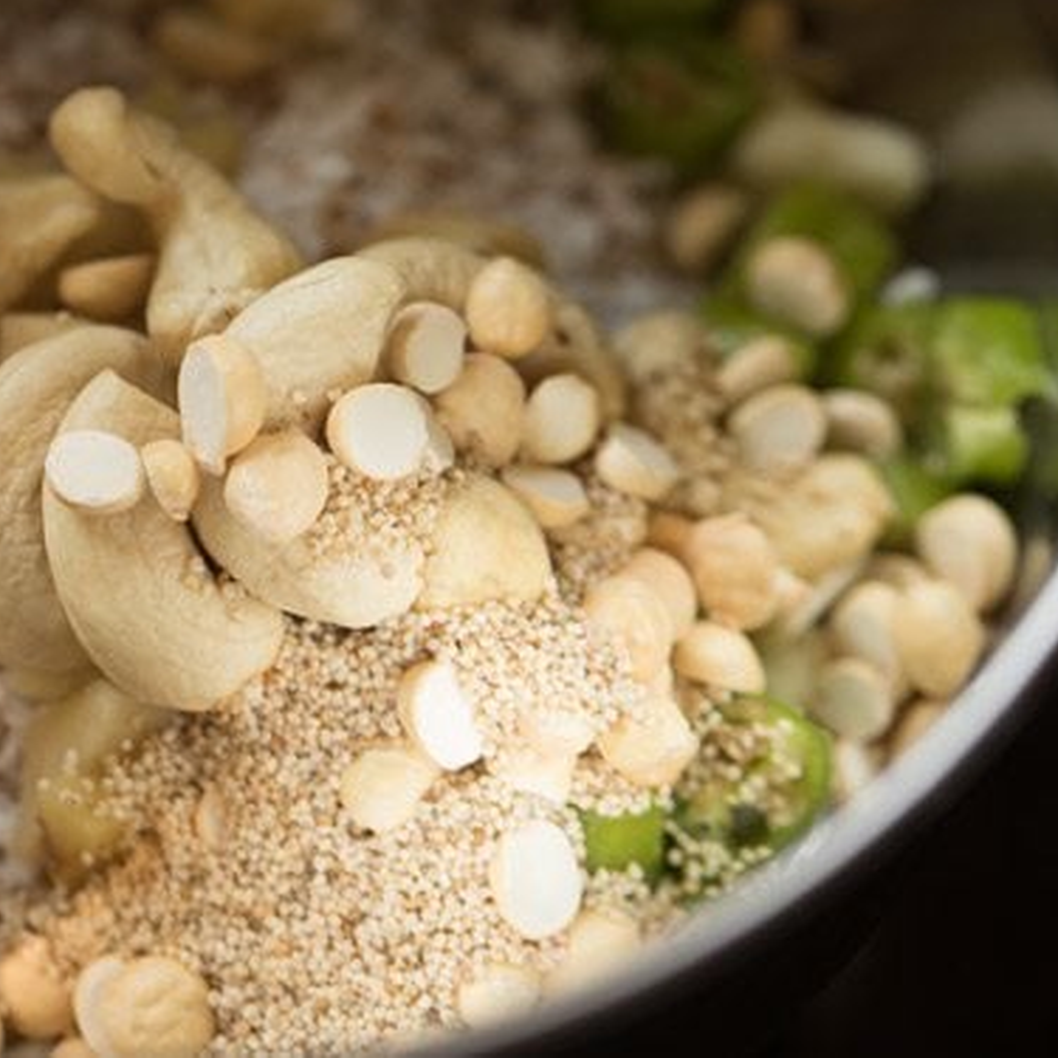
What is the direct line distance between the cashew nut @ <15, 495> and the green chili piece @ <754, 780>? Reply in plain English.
Looks like 55 mm.
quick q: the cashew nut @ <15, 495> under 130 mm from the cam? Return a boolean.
False
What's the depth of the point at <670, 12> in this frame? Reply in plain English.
About 320 mm from the camera.
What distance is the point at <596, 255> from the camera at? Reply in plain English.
I'd estimate 305 mm.
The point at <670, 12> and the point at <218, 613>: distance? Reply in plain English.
Looks like 88 mm.
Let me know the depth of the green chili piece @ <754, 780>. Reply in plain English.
I'd estimate 266 mm.
